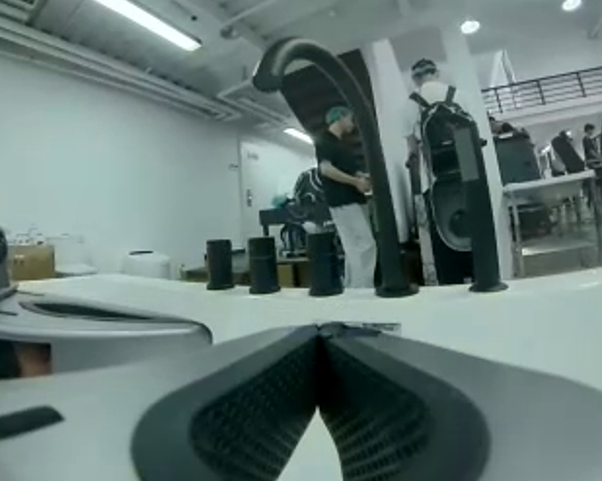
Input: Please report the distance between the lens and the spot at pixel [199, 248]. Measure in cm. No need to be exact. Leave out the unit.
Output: 416
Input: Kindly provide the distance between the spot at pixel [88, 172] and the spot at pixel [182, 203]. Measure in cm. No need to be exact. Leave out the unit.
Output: 132
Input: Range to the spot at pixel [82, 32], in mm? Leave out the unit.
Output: 2234
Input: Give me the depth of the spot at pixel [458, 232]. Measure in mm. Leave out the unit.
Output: 1555
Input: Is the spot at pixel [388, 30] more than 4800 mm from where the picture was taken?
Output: No.
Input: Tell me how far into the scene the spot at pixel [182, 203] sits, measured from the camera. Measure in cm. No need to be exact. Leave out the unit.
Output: 389
